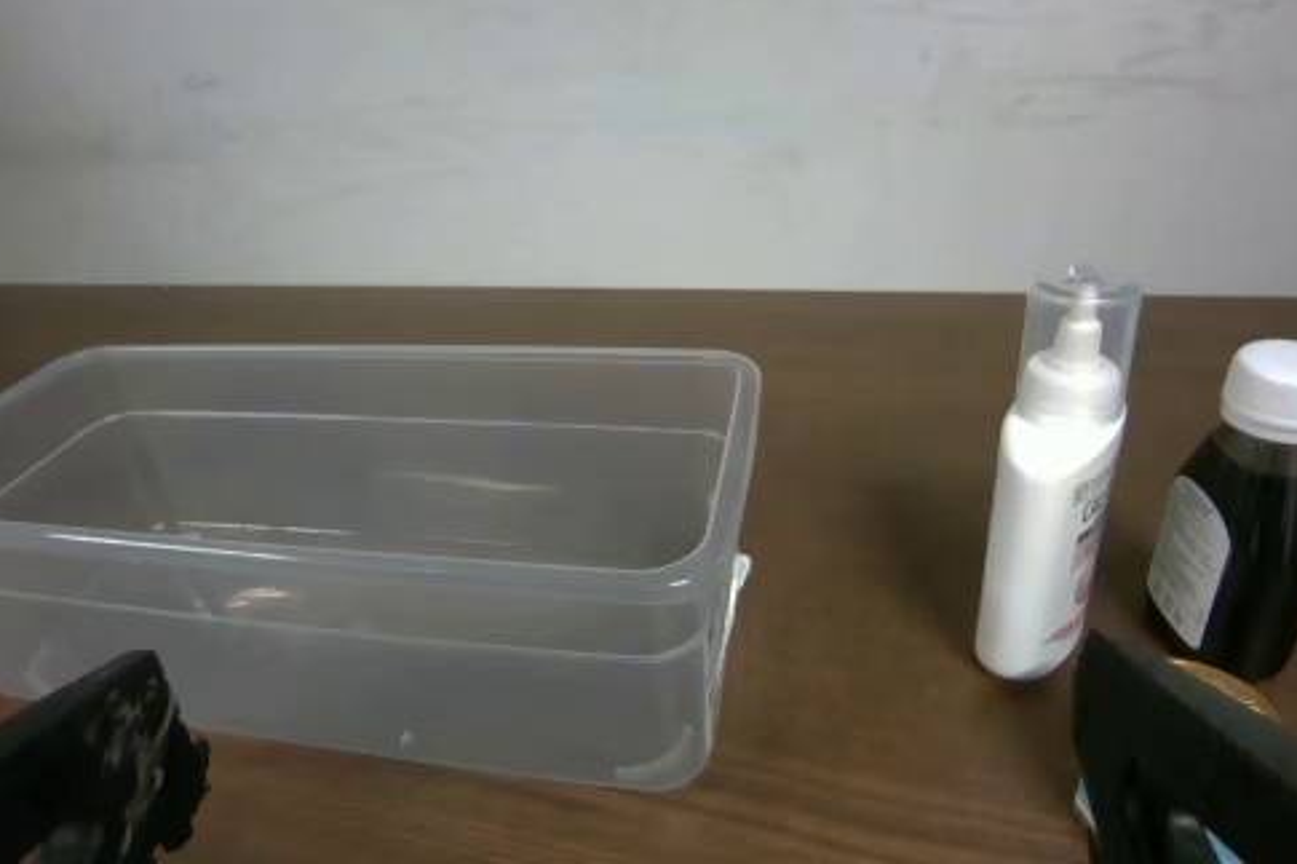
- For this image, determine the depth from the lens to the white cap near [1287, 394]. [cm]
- 25.0 cm.
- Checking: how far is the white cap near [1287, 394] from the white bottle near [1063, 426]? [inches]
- 2.5 in.
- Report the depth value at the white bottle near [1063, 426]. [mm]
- 254 mm.
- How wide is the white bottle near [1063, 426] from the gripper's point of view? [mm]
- 33 mm.
